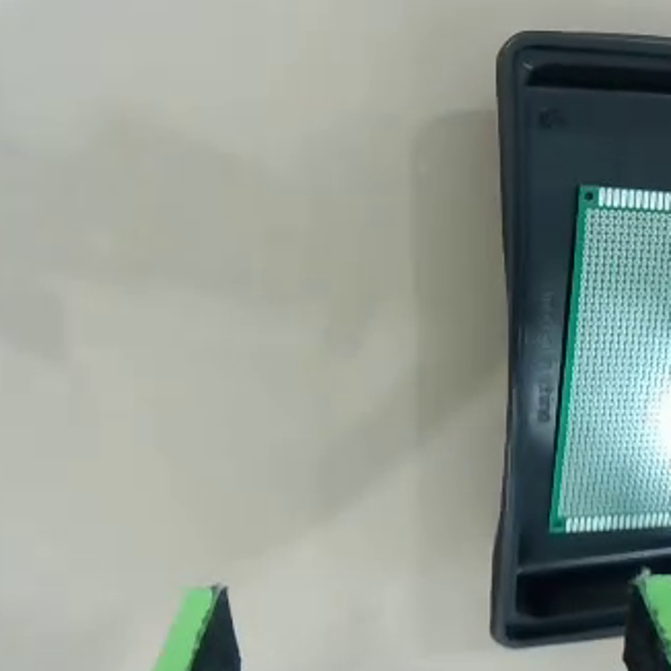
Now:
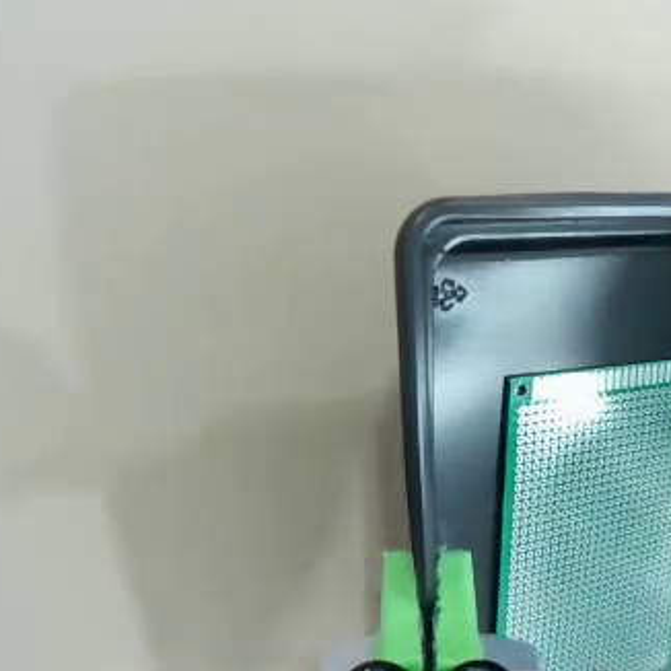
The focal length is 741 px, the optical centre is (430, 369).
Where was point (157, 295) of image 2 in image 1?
[212, 62]
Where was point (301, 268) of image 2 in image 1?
[346, 51]
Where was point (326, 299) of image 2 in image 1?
[367, 82]
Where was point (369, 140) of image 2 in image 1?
out of view
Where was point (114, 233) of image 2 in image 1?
[182, 9]
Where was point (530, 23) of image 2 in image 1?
out of view
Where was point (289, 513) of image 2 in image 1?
[307, 277]
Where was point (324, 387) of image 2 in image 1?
[355, 163]
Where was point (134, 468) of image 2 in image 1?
[173, 208]
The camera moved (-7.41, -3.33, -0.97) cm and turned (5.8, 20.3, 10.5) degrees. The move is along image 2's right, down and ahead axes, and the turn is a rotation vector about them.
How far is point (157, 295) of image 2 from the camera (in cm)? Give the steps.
In image 1: (212, 62)
Lens distortion: too large to triangulate
Depth by eye: about 17.9 cm
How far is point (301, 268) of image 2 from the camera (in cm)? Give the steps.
In image 1: (346, 51)
Lens distortion: too large to triangulate
Depth by eye: about 19.7 cm
